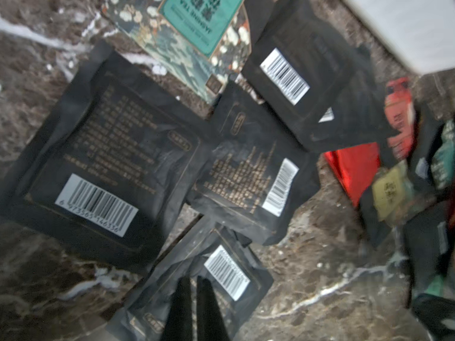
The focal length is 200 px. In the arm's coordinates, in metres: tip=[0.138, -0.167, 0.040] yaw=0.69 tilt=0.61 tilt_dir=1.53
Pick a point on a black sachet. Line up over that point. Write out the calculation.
Black sachet: pixel (227, 272)
Going straight down, the gripper lands at: (179, 261)
Offset right in the image ≈ 0.034 m
Offset up in the image ≈ -0.014 m
Image right, in the arm's axes = (cos(yaw), sin(yaw)) = (cos(0.69), sin(0.69)) = (0.771, 0.637)
Image up, in the arm's axes = (-sin(yaw), cos(yaw)) = (-0.637, 0.771)
Move = offset right × image right + offset up × image up = 0.034 × (0.771, 0.637) + (-0.014) × (-0.637, 0.771) = (0.035, 0.011) m
Target = tip + move = (0.138, -0.167) + (0.035, 0.011) = (0.173, -0.156) m
Length of the move = √(0.035² + 0.011²) = 0.037 m
Already lined up (within 0.02 m)? 0.037 ≥ 0.02, so no
